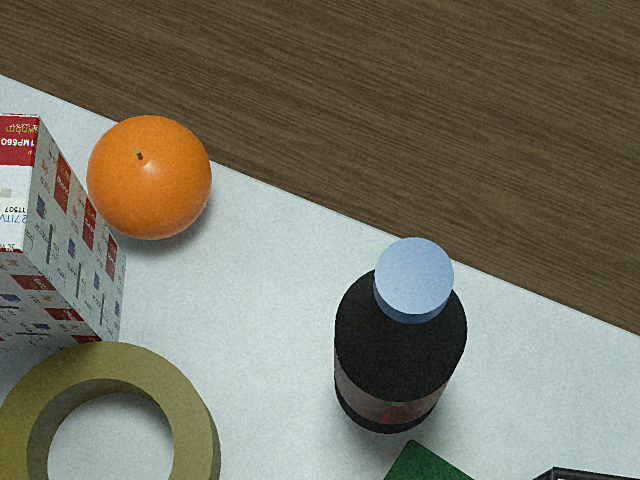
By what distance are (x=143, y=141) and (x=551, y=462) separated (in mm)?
284

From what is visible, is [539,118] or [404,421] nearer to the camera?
[404,421]

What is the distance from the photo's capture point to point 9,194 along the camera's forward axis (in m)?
0.479

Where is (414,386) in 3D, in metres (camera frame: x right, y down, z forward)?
(0.042, 0.065, 0.531)

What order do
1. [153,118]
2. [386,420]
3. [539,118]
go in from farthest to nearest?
[539,118], [153,118], [386,420]

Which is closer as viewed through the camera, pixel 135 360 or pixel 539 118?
pixel 135 360

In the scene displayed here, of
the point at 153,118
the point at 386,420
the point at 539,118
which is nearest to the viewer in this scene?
the point at 386,420

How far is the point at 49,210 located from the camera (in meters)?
0.513

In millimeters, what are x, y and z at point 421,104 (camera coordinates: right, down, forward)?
(144, -192, 1709)

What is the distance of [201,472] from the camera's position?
2.013ft

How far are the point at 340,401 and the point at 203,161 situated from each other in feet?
0.499

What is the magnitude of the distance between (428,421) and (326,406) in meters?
0.057

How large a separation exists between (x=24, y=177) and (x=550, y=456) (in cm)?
33.8

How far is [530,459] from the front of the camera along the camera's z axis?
26.11 inches

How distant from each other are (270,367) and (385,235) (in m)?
0.102

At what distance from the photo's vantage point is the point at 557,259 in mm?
1643

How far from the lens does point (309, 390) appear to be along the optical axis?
2.215 ft

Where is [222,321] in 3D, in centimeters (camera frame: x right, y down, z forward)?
(-5.6, 4.6, 68.7)

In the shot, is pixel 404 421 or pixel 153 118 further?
pixel 153 118

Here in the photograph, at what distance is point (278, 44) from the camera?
5.702ft

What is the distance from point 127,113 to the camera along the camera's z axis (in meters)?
1.710

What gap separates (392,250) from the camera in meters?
0.458

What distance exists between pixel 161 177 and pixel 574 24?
121.8 cm
